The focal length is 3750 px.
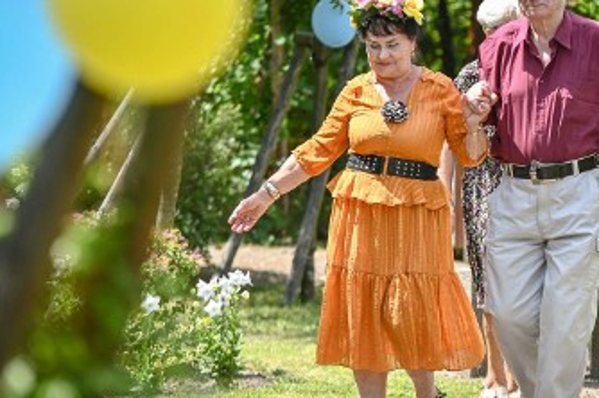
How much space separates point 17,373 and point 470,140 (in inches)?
374

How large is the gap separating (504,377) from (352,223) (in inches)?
122

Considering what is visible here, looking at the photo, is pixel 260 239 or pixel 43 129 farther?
pixel 260 239

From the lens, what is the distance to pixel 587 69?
14.0 meters

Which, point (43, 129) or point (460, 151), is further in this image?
point (460, 151)

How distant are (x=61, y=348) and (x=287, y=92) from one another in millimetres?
21076

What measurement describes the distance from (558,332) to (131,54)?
32.1 feet

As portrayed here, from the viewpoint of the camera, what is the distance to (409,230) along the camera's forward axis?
14.4 m

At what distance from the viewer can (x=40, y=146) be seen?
4.62 meters

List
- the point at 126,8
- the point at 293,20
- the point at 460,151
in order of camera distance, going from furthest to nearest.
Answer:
the point at 293,20
the point at 460,151
the point at 126,8

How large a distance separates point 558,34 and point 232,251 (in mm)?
11877

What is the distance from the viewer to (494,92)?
14336 mm

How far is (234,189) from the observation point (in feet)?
105

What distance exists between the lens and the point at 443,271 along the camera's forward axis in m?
14.6

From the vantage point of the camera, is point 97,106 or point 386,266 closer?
point 97,106

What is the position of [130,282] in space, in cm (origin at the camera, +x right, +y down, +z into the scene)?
(-21, 11, 476)

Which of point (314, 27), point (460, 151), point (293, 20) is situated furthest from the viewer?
point (293, 20)

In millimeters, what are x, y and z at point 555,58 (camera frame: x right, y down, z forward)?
(962, -530, 14103)

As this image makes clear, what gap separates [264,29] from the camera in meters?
31.3

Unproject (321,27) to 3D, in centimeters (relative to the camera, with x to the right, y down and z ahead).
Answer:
(15, -113, 2469)

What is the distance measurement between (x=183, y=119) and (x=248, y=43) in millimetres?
26868

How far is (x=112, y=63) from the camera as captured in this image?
4.35 m

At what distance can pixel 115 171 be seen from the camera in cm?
1756
